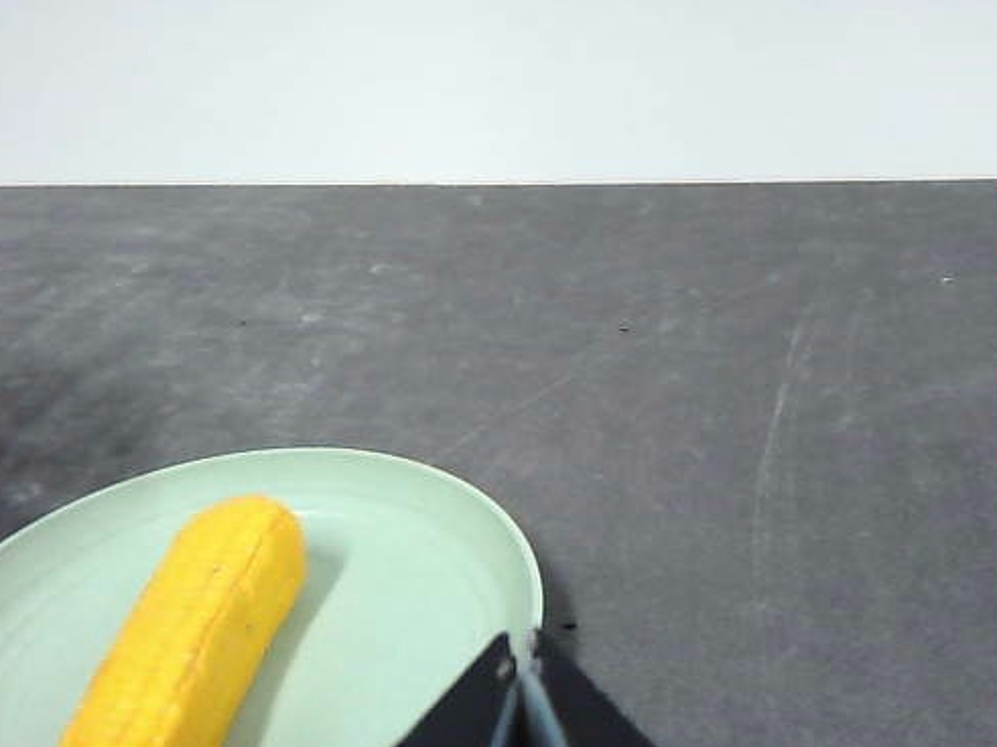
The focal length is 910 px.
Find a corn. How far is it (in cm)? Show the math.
Position in the image: (181, 662)
Endpoints: (114, 641), (240, 707)
Span in pixels = √((240 − 114)² + (707 − 641)²) = 142 px
Real span ≈ 4.0 cm
Depth = focal length × real span ÷ span in pixels = 910 × 4.0 ÷ 142 = 25.6 cm
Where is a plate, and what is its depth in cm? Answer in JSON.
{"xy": [447, 585], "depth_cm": 32.6}
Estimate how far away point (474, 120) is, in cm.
75.3
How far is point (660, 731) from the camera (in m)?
0.275
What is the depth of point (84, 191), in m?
0.824
